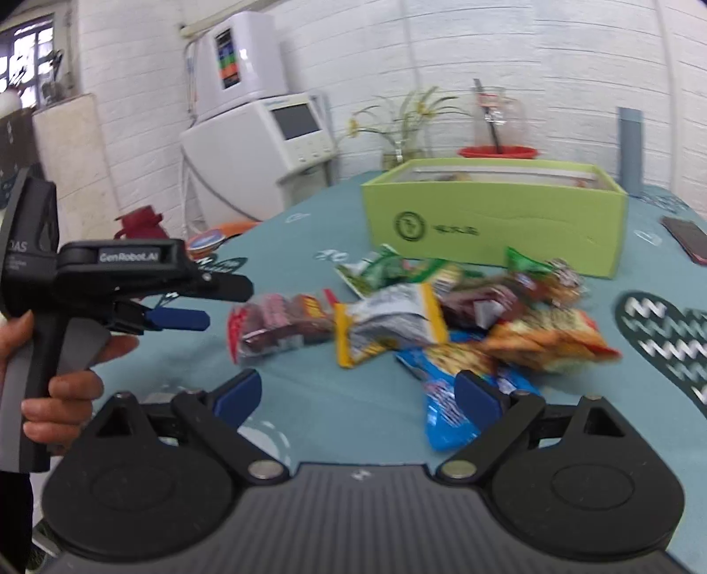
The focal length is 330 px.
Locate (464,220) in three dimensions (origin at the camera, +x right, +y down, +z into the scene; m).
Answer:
(0.102, -0.074, 0.318)

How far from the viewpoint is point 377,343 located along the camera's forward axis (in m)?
0.25

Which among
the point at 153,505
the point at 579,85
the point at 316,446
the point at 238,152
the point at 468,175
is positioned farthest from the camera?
the point at 238,152

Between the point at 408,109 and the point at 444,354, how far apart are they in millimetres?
768

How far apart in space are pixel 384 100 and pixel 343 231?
1.723 ft

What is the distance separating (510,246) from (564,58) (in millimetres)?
619

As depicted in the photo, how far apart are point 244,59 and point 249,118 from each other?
17.8 cm

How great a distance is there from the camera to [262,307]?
274 millimetres

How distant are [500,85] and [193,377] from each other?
0.83m

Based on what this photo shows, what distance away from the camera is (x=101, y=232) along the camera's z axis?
0.77m

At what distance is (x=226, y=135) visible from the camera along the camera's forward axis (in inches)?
31.20

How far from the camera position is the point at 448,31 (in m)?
0.60

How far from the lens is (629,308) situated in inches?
8.84

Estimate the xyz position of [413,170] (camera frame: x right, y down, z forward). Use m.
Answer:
(0.074, -0.184, 0.466)

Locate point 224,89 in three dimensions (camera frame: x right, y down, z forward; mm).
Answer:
(-395, -574, 736)

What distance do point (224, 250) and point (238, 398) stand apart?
19.33 inches

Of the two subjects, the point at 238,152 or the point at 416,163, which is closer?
the point at 416,163

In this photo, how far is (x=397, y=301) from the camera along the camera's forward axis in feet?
0.80

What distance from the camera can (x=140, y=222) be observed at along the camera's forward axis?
1.786ft

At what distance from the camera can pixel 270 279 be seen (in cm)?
39.8

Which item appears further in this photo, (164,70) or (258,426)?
(164,70)

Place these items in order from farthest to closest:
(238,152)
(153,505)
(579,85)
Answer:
(238,152), (579,85), (153,505)
